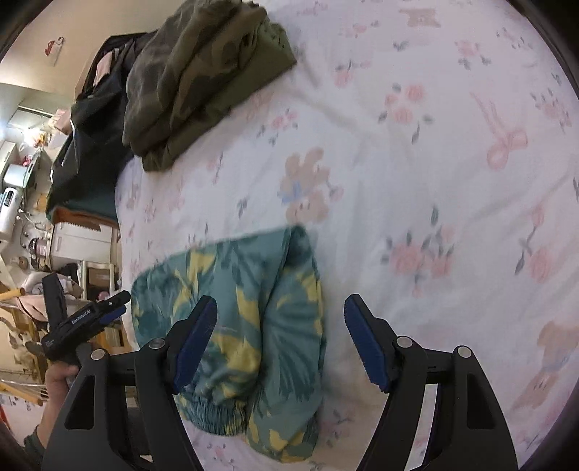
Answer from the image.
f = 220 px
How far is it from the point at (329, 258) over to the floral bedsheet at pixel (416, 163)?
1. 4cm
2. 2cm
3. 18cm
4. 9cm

4

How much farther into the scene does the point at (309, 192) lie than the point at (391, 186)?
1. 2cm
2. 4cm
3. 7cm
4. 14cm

2

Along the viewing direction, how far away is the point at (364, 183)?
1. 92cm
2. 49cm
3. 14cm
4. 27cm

3

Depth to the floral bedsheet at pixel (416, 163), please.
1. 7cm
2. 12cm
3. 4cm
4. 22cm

2

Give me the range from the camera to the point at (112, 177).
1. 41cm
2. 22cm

1

